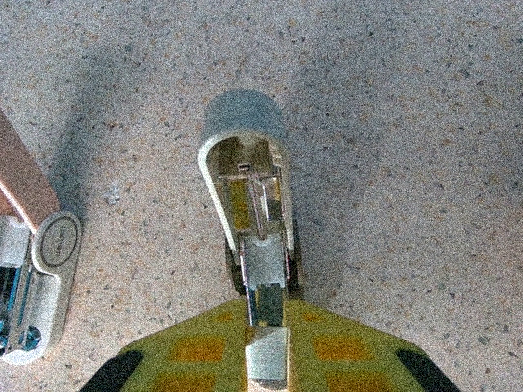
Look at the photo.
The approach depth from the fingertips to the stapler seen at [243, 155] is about 0.011 m.
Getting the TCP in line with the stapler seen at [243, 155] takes 0.007 m left and 0.046 m up.
